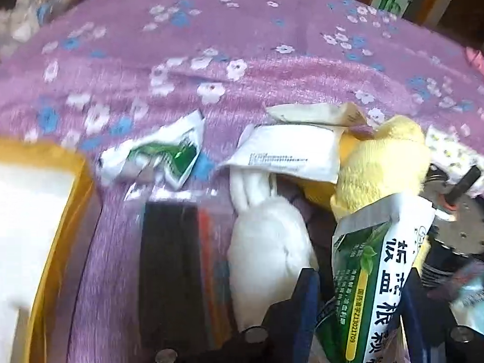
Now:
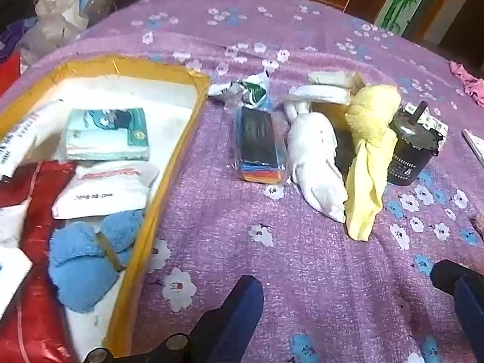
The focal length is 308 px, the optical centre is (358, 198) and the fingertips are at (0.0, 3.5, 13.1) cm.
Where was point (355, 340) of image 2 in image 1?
out of view
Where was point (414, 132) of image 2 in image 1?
[455, 216]
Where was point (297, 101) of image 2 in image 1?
[248, 171]
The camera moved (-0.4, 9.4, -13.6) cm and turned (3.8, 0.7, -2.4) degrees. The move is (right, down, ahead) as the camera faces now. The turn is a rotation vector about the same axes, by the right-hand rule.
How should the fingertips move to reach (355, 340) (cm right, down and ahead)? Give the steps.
Same point in image 1: out of view, so can't triangulate
Depth: about 18.9 cm
Right of the camera: about -0.2 cm
Down from the camera: about 9.5 cm
Offset = (right, down, depth) - fingertips = (-0.2, 9.5, 18.9) - (0.0, 3.5, 13.1) = (-0.2, 6.0, 5.8) cm
Is that point where the fingertips would close? no
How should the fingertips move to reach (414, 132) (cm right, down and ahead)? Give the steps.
Same point in image 1: (455, 216)
Lens distortion: small
Without the rotation = (455, 216) rotated by (-3.8, -0.7, 2.4) degrees = (450, 240)
Parallax in y = 240 - 132 = 108 px
Pixels from centre = 240 - 198 = 42 px
Depth = (focal length * move down - pixels from centre * move ahead) / parallax = (308 * 9.4 - 42 * (-13.6)) / 108 = (2895.2 - (-571.2)) / 108 = 3466.4 / 108 = 32.1 cm
Right of the camera: about 6.1 cm
Down from the camera: about -7.1 cm
Offset = (right, down, depth) - fingertips = (6.1, -7.1, 32.1) - (0.0, 3.5, 13.1) = (6.1, -10.6, 19.0) cm
Is that point where the fingertips would close? no
